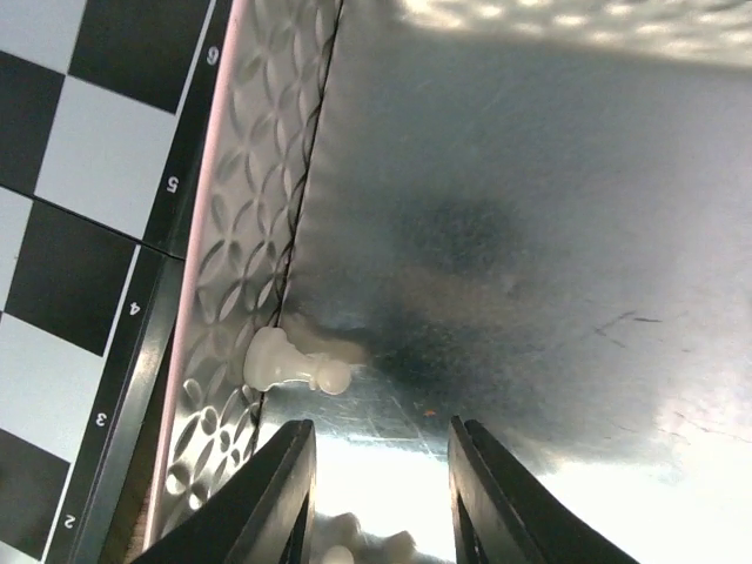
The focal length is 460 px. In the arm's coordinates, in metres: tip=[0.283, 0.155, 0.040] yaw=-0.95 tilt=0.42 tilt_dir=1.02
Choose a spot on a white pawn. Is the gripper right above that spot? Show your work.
White pawn: pixel (275, 361)
Going straight down, the gripper lands at: (397, 410)
Error right in the image ≈ -0.028 m
Error up in the image ≈ 0.014 m
Image right, in the arm's axes = (cos(yaw), sin(yaw)) = (cos(-0.95), sin(-0.95)) = (0.582, -0.813)
Image up, in the arm's axes = (-sin(yaw), cos(yaw)) = (0.813, 0.582)
Move = error right × image right + error up × image up = -0.028 × (0.582, -0.813) + 0.014 × (0.813, 0.582) = (-0.005, 0.031) m
Target = tip + move = (0.283, 0.155) + (-0.005, 0.031) = (0.278, 0.186) m
Length of the move = √((-0.005)² + 0.031²) = 0.031 m
Lined up (within 0.02 m)? 0.031 ≥ 0.02, so no
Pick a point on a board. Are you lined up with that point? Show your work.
Board: pixel (108, 79)
Going straight down, the gripper lands at: (397, 410)
Error right in the image ≈ -0.070 m
Error up in the image ≈ 0.083 m
Image right, in the arm's axes = (cos(yaw), sin(yaw)) = (cos(-0.95), sin(-0.95)) = (0.582, -0.813)
Image up, in the arm's axes = (-sin(yaw), cos(yaw)) = (0.813, 0.582)
Move = error right × image right + error up × image up = -0.070 × (0.582, -0.813) + 0.083 × (0.813, 0.582) = (0.027, 0.105) m
Target = tip + move = (0.283, 0.155) + (0.027, 0.105) = (0.310, 0.260) m
Length of the move = √(0.027² + 0.105²) = 0.108 m
Lined up (within 0.02 m)? 0.108 ≥ 0.02, so no
